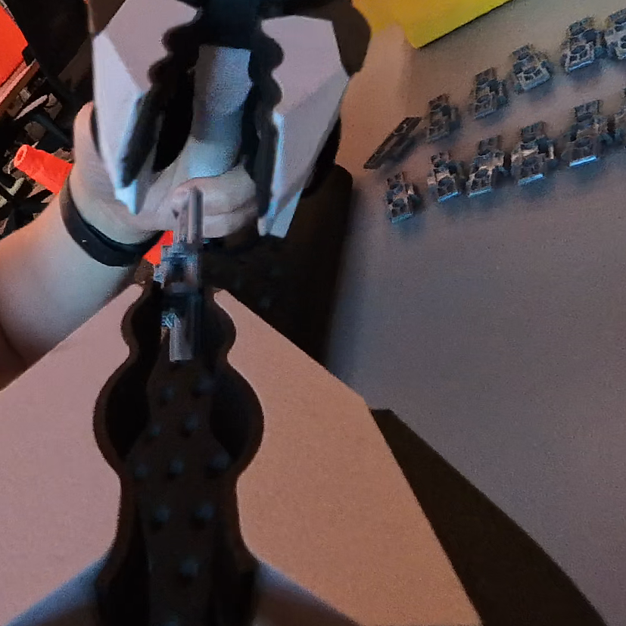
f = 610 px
Prompt: What's the spatial distance between the surface at (x=582, y=539) and the surface at (x=465, y=17)? Answer in cm.
Response: 33.0

Prompt: the depth at the surface at (x=375, y=576)? Answer in cm.
Response: 7.1

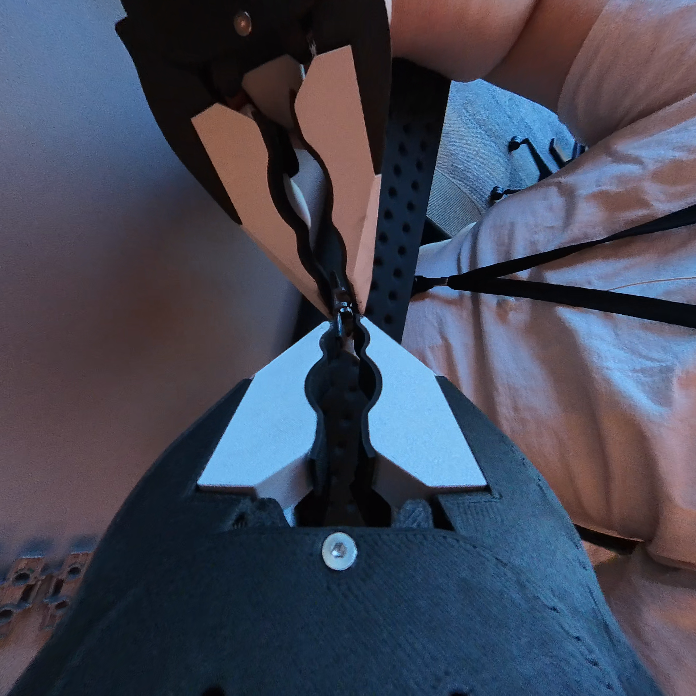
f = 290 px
Prompt: What's the spatial distance between the surface at (x=122, y=120) and the surface at (x=521, y=181)? Answer in cm.
Response: 208.2

Prompt: the depth at the surface at (x=521, y=181)? Answer in cm.
Response: 169.7

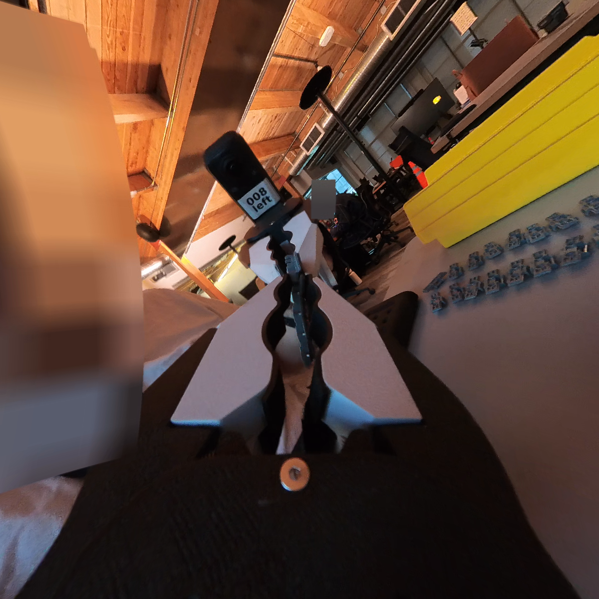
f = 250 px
Prompt: What's the spatial distance between the surface at (x=372, y=428) and the surface at (x=549, y=23)? Answer in cm.
Response: 250.5

Prompt: the depth at the surface at (x=549, y=23)? Answer in cm.
Response: 141.6

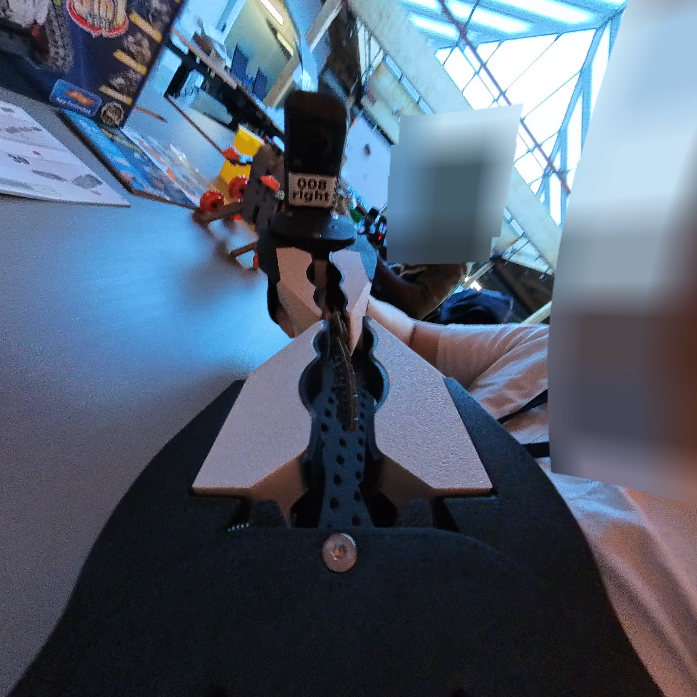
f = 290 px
Prompt: What's the spatial distance between the surface at (x=51, y=235) and the surface at (x=199, y=154)? Answer in cm.
Response: 51.9

Prompt: the depth at the surface at (x=51, y=235)? Answer in cm.
Response: 21.8

